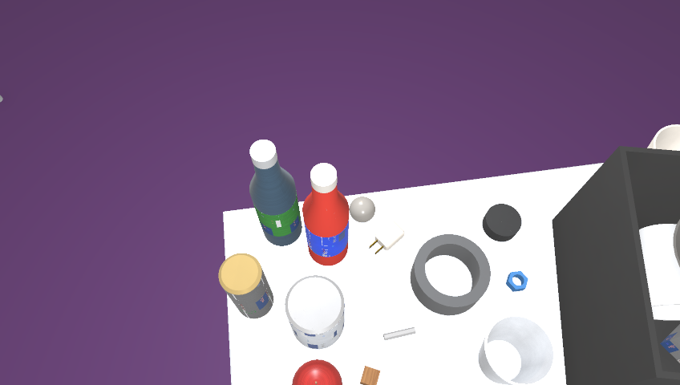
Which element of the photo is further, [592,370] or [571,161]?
[571,161]

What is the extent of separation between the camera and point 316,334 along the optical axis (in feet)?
2.077

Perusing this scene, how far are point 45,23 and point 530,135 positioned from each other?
1.967 metres

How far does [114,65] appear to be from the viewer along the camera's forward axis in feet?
6.708

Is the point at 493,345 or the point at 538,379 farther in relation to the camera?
the point at 493,345

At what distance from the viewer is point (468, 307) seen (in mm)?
728

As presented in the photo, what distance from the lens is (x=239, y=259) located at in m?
0.646

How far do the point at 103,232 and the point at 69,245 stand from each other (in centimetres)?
11.1

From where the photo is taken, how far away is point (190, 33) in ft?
6.945

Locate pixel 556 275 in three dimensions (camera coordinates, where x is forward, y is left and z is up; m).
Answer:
(0.775, -0.320, -0.122)

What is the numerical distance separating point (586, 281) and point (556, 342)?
11.3cm

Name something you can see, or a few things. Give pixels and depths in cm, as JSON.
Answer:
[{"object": "bottle", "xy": [274, 196], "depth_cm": 65.9}, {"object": "ball", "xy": [362, 209], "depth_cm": 78.1}]

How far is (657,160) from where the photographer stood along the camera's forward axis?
2.048 ft

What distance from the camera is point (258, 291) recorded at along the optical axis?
0.654 meters

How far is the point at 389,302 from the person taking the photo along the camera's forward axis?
757 millimetres

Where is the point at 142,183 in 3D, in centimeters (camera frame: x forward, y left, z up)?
(181.4, 68.3, 3.2)

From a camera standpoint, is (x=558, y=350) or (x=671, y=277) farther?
(x=558, y=350)

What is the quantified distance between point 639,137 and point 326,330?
1.709m
